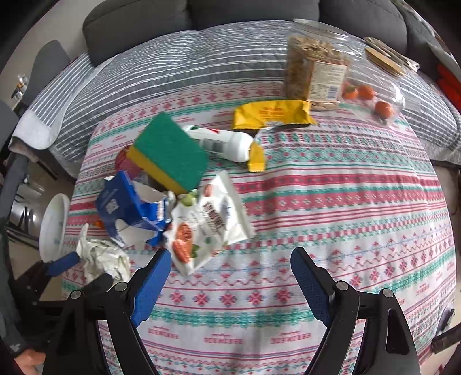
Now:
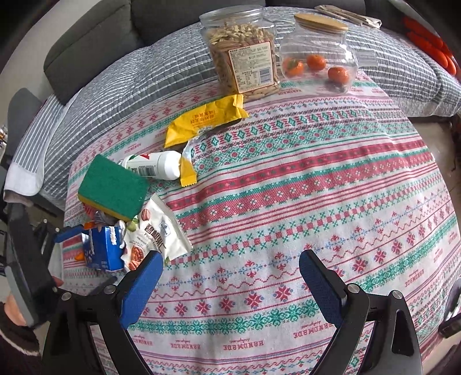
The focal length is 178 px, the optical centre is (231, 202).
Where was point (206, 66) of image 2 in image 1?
[271, 65]
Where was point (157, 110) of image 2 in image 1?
[217, 91]
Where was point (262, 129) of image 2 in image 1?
[324, 139]
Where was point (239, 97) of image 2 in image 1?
[307, 104]
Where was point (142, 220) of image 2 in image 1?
[204, 195]
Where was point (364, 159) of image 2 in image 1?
[398, 185]
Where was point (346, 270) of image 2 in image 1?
[380, 272]
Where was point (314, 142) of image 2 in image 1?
[365, 162]
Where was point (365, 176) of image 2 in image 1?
[398, 199]
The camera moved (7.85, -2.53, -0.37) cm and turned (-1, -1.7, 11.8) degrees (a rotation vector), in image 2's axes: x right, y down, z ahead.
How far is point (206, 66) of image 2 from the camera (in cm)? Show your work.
Match in image 1: (271, 65)
Lens distortion: too large to triangulate
Estimated depth ≈ 26.6 cm
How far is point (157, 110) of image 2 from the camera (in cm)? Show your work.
Match in image 1: (217, 91)
Lens distortion: too large to triangulate
Estimated depth ≈ 28.0 cm
